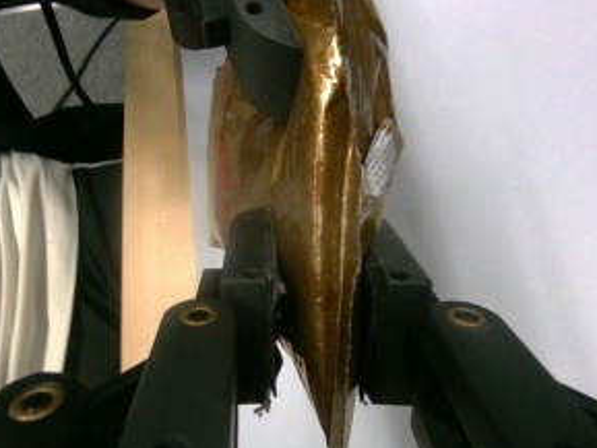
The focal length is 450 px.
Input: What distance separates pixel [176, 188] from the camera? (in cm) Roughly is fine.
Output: 31 centimetres
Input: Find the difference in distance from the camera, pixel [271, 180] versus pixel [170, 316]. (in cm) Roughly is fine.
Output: 2 centimetres
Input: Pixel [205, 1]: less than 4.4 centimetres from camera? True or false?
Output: false
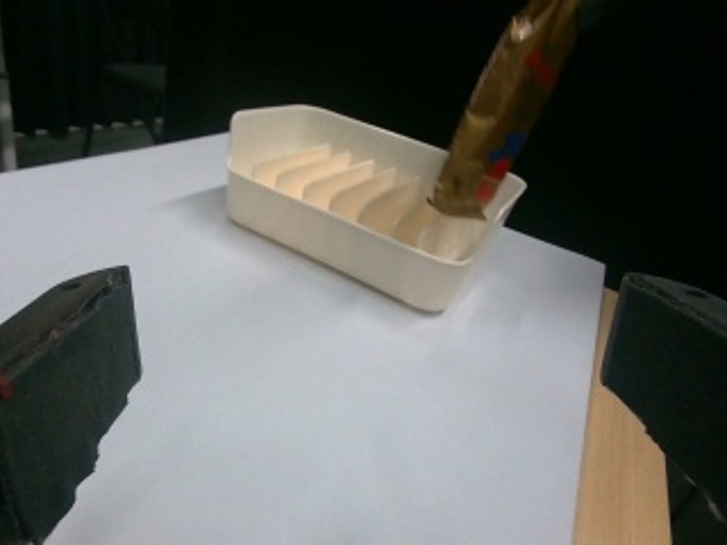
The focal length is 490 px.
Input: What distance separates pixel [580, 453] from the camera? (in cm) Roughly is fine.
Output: 29 centimetres
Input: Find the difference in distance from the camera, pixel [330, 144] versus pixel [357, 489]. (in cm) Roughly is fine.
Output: 27 centimetres
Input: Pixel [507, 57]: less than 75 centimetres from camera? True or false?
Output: true
